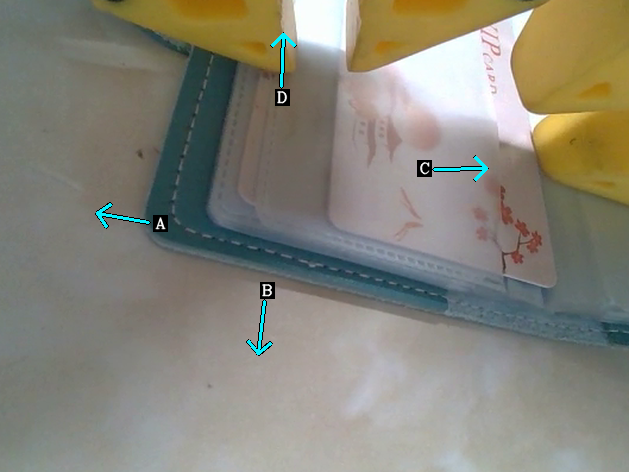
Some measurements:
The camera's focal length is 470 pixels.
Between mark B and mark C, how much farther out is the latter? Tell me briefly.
Approximately 28 millimeters.

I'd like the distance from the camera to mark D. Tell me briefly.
Its depth is about 74 millimeters.

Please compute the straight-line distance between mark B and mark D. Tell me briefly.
About 51 millimeters, straight-line.

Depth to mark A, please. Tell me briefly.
That's 73 millimeters.

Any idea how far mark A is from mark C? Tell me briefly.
Estimated: 79 millimeters.

